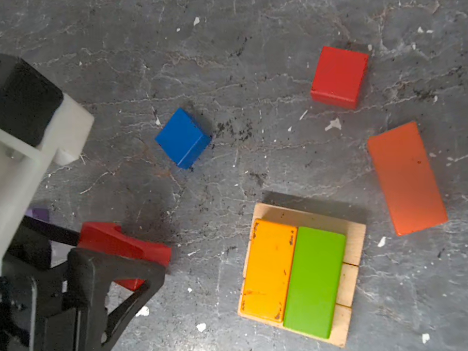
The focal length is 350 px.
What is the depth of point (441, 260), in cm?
21.8
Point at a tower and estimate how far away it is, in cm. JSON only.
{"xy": [292, 285], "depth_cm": 21.5}
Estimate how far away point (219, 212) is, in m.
0.260
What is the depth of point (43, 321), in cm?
16.5
